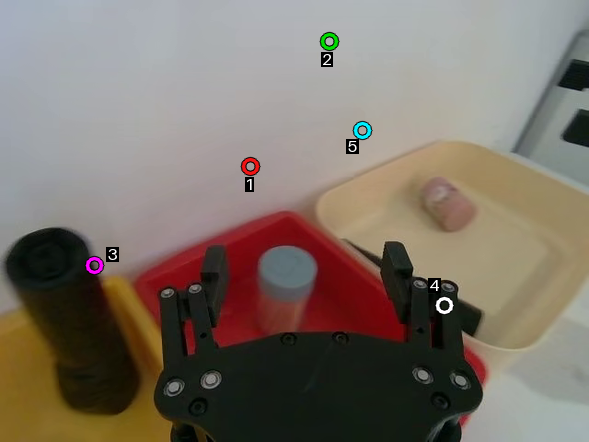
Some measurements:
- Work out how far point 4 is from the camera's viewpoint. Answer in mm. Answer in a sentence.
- The range from the camera to point 4 is 145 millimetres.
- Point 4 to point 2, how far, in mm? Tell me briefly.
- Straight-line distance, point 4 to point 2: 272 millimetres.
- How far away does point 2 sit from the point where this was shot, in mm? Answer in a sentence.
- Point 2 sits 330 millimetres from the camera.
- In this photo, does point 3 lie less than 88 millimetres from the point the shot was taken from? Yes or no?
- no
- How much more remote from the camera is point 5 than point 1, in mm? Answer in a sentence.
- Behind point 1, at a greater camera distance, sits point 5, by 90 millimetres.
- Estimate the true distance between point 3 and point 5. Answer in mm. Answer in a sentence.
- Going straight from point 3 to point 5 covers 337 millimetres.
